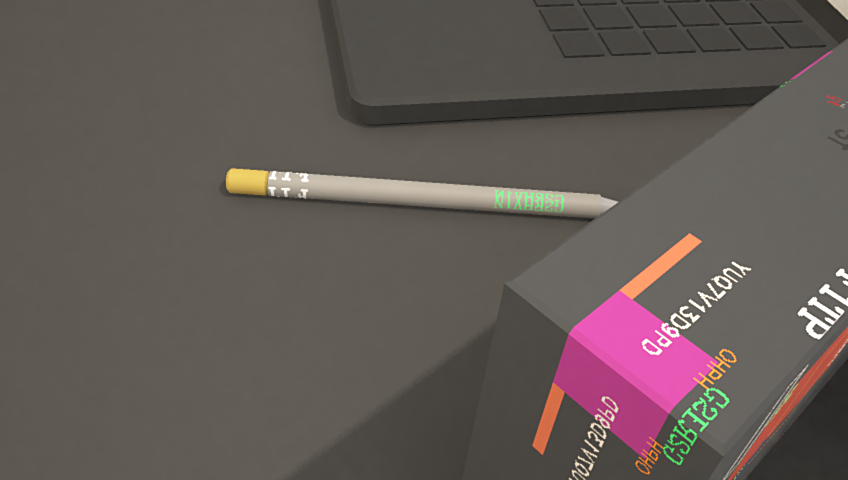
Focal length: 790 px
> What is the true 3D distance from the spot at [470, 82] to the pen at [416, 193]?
5.8 cm.
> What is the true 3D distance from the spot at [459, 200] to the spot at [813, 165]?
12.9 cm.
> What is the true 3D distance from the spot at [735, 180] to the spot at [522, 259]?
11.6 cm.
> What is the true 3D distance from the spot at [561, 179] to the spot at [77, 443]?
16.7 cm.
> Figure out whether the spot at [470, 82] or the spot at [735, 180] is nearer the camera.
The spot at [735, 180].
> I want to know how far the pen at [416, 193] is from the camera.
24.9 cm.
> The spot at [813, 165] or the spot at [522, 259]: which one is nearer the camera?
The spot at [813, 165].
